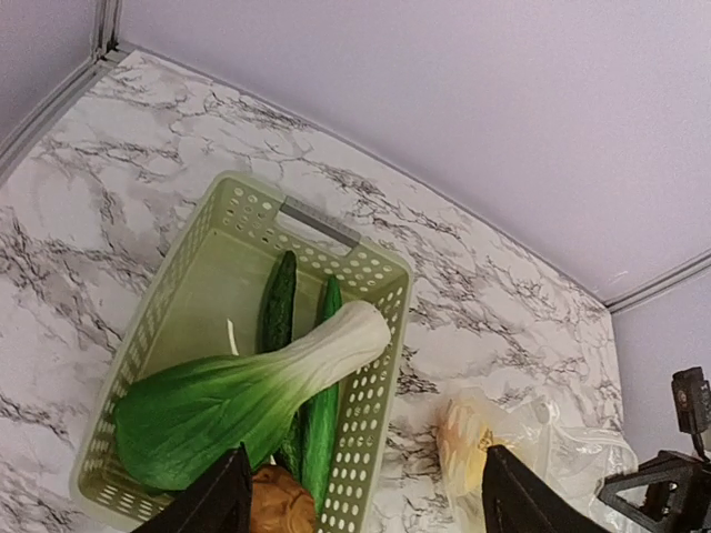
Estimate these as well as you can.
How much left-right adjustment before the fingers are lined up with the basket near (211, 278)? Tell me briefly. Just about 5.9 inches left.
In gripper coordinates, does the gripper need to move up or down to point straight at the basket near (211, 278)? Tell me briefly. The gripper should go down.
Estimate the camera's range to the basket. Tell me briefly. The basket sits about 13.7 inches away.
